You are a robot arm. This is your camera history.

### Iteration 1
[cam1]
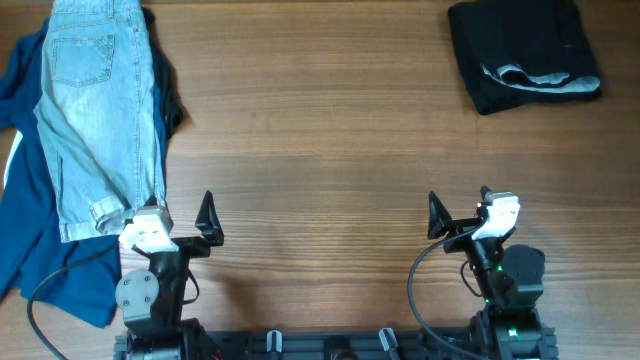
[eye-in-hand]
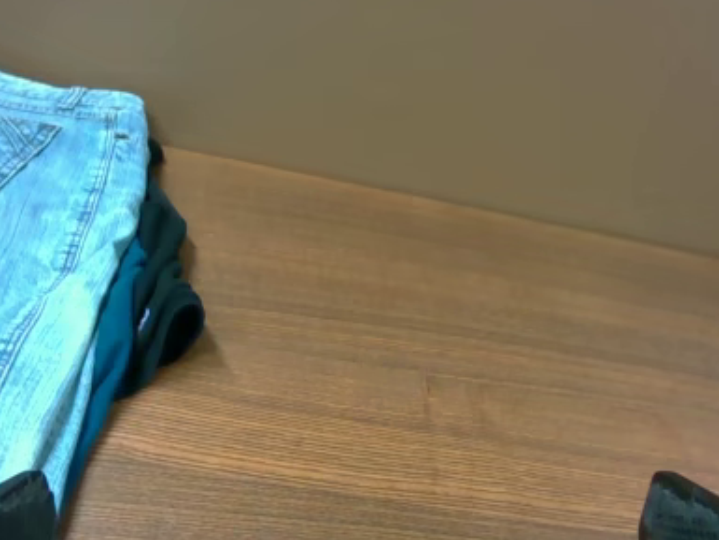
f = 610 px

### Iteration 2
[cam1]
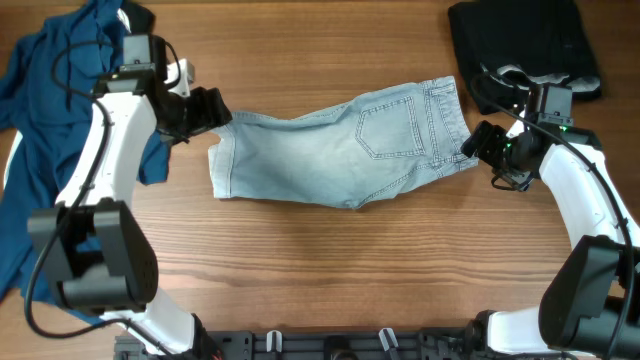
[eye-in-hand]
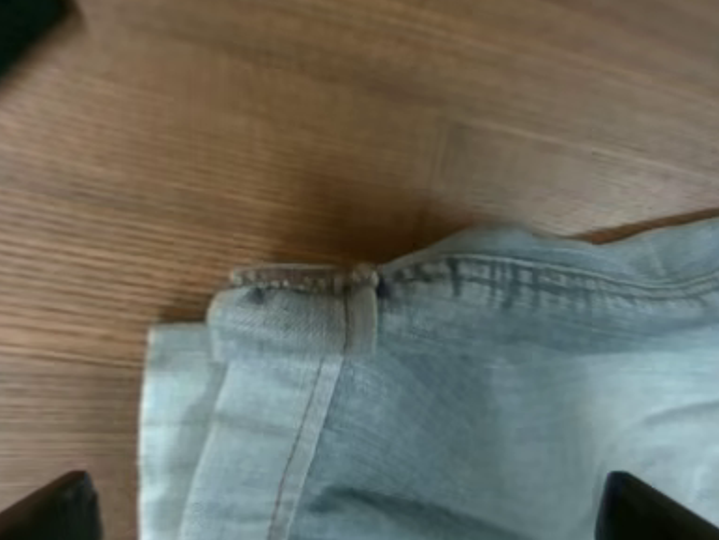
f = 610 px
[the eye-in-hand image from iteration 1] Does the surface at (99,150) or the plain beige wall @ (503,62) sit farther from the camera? plain beige wall @ (503,62)
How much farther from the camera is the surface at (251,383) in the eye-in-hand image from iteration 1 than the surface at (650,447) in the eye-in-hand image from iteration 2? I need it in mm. 91
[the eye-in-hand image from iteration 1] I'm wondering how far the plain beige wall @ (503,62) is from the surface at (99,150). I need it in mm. 353
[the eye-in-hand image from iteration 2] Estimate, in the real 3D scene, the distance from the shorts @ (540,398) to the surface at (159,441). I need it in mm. 142
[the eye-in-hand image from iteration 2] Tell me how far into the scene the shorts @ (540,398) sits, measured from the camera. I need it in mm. 236
